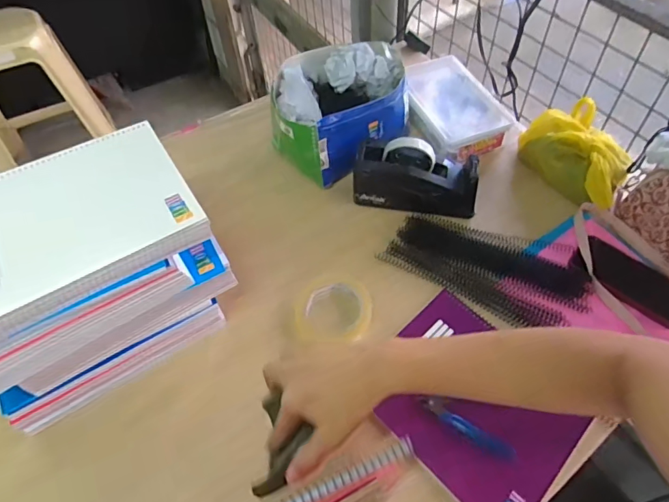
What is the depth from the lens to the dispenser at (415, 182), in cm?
76.0
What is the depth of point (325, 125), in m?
0.759
